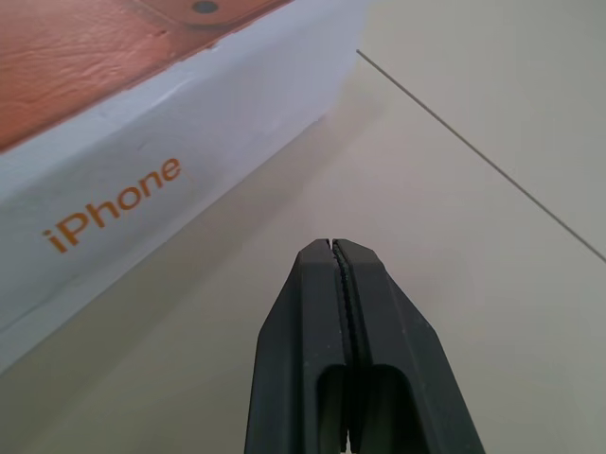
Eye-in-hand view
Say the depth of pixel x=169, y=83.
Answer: Roughly 8.7 centimeters
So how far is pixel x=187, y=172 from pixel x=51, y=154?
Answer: Roughly 4.0 centimeters
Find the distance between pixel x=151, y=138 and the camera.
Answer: Roughly 9.1 centimeters
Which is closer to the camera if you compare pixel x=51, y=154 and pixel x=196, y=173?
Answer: Pixel x=51, y=154
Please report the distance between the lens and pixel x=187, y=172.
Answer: Roughly 11.0 centimeters
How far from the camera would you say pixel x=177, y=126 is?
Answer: Roughly 9.5 centimeters
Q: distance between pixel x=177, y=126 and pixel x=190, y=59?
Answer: Roughly 1.7 centimeters
